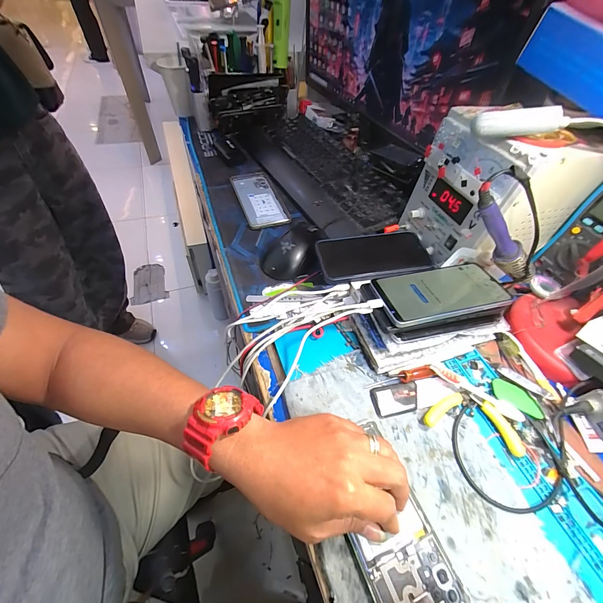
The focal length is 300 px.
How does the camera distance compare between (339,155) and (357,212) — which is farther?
(339,155)

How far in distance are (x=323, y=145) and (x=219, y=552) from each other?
3.670ft

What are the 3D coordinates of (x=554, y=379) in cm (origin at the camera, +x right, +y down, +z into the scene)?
(31.9, 9.9, 37.4)

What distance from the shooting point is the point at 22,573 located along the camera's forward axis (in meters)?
0.235

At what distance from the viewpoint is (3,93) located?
0.608 metres

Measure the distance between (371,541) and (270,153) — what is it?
71.4 cm

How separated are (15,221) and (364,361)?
2.754ft

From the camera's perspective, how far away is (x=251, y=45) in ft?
2.286

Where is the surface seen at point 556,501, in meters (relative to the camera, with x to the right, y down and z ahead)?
(0.245, 0.192, 0.284)

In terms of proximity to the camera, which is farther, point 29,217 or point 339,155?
point 29,217

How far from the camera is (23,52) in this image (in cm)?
68.1

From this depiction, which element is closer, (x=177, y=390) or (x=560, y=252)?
(x=177, y=390)

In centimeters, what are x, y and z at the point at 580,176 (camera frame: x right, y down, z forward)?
(33.3, -15.0, 35.4)

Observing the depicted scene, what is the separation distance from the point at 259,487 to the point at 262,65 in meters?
0.836

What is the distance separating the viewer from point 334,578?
0.244 m

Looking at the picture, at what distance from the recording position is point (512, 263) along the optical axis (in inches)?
14.84

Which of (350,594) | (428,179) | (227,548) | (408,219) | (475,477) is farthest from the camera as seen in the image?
(227,548)

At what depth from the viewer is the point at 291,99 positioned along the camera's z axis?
2.455 ft

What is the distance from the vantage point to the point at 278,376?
0.358 meters

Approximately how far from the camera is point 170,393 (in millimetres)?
280

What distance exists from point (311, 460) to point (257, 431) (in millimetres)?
53

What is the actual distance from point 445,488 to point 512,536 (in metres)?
0.062

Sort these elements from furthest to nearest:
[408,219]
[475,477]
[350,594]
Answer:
[408,219] → [475,477] → [350,594]
